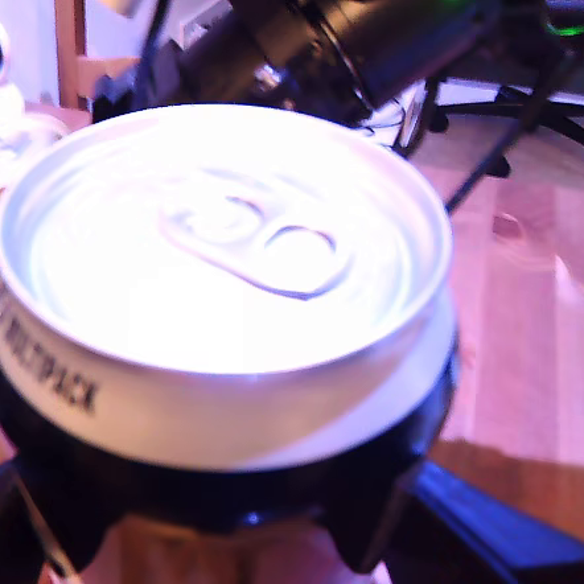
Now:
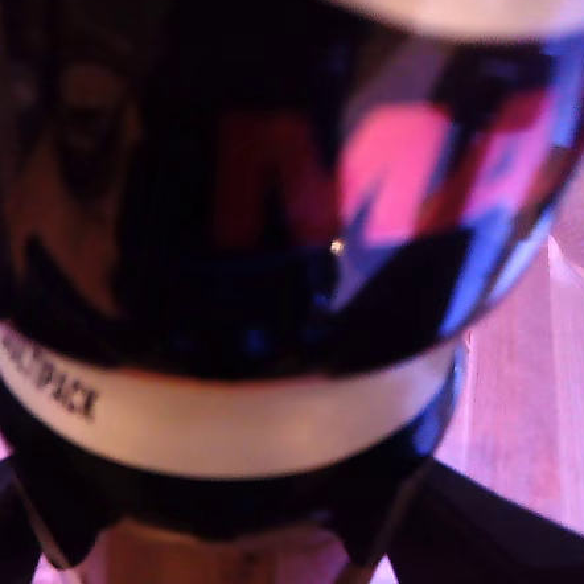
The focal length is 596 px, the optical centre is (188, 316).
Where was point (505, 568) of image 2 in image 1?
on the gripper
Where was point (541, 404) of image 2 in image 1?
[543, 420]
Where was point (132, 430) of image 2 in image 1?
moved
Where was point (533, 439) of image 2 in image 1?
[534, 453]
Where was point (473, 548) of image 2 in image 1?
on the gripper
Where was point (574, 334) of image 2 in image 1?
[579, 354]
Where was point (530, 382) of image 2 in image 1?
[533, 399]
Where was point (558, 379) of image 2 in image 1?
[561, 397]
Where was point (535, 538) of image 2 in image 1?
on the gripper
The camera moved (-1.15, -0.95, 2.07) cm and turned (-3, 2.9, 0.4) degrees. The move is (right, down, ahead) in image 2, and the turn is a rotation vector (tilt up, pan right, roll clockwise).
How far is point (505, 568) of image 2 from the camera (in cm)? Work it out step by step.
Same point in image 1: it moves with the camera, so can't triangulate
Estimated depth ≈ 8.0 cm
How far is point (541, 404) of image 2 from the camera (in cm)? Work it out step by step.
Same point in image 1: (543, 420)
Lens distortion: small
Without the rotation = (543, 420) rotated by (3, -2.9, -0.4) degrees = (501, 383)
Shift in x = 501 − 541 = -40 px
Pixels from centre = 501 − 188 = 313 px
Depth = (focal length × move right − pixels from centre × move ahead) ÷ shift = (596 × (-1.15) − 313 × 2.07) ÷ (-40) = (-685.4 − 647.91) ÷ (-40) = -1333.31 ÷ (-40) = 33.3 cm
